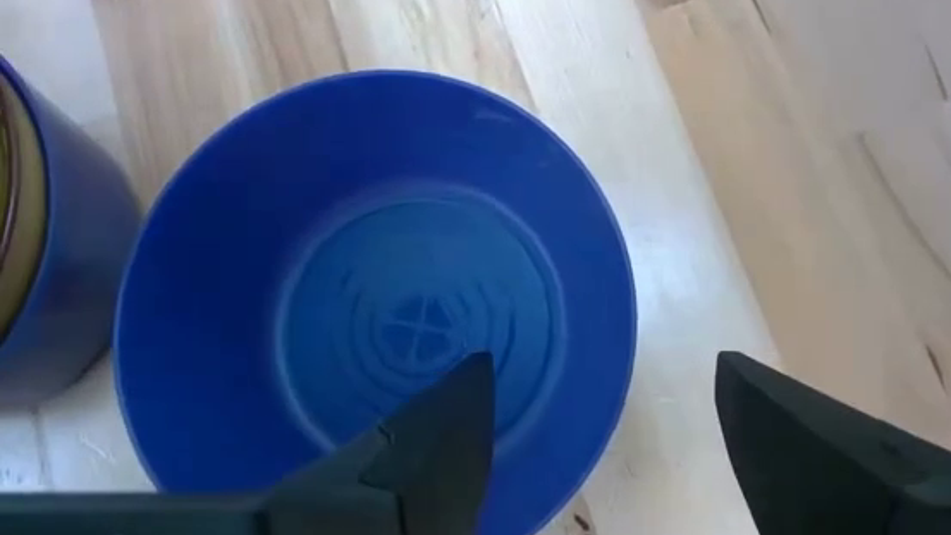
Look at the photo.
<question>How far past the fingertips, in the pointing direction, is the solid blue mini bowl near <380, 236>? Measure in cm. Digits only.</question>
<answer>7.0</answer>
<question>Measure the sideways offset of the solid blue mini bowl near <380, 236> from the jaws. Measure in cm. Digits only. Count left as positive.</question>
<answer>+6.4</answer>
